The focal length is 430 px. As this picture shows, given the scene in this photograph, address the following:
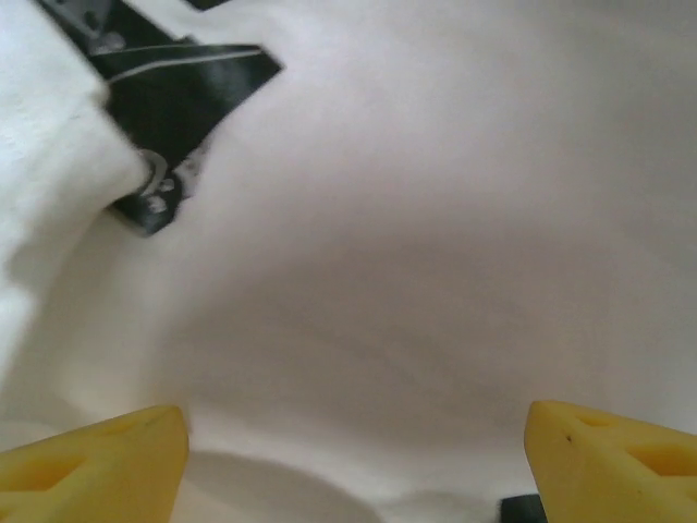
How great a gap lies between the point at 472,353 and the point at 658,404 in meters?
0.050

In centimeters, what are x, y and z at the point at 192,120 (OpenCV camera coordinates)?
(-3.5, -3.1, 9.3)

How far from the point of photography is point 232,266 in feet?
0.317

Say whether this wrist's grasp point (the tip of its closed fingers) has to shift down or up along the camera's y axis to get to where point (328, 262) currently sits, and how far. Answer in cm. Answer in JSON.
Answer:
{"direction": "up", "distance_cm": 3.5}

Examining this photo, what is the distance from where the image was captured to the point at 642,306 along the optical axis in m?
0.103

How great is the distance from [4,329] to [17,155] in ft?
0.122

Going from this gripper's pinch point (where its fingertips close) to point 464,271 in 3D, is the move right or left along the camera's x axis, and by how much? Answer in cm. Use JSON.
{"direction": "right", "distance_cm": 2.5}

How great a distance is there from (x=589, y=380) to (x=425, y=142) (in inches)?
2.78

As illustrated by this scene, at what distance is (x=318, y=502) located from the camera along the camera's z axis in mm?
103

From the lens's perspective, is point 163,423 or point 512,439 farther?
point 512,439

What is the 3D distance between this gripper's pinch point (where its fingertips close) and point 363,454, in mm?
14

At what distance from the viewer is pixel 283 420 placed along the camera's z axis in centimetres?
10.0

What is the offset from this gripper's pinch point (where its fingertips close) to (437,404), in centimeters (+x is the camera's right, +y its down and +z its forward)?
(1.9, -0.1, 0.9)

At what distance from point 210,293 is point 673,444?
0.093m

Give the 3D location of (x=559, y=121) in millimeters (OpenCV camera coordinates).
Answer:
(48, -32, 98)

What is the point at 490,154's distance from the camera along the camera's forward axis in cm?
9.7

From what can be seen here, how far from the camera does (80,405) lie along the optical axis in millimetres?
97

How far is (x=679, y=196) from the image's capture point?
10.1 centimetres

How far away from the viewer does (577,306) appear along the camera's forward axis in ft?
0.334

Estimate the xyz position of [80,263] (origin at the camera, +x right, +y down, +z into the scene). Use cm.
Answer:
(-6.1, 0.0, 9.5)

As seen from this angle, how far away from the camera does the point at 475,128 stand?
0.097 metres

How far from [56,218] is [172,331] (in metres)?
0.033

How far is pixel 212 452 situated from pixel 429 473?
5.3cm
